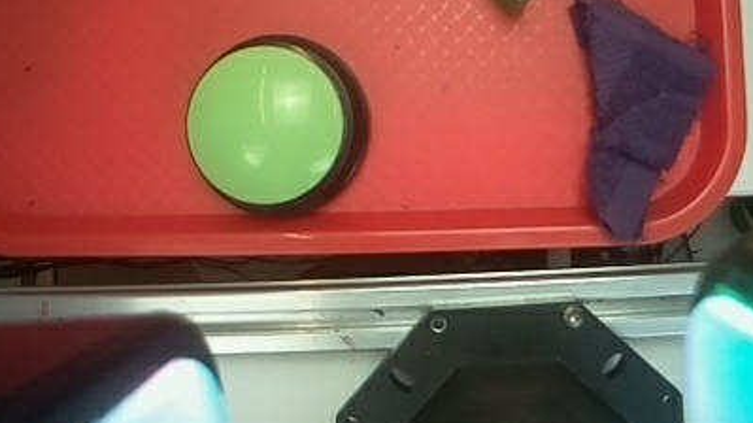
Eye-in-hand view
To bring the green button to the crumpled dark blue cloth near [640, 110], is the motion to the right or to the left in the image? Right
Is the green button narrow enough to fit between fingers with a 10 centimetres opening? Yes
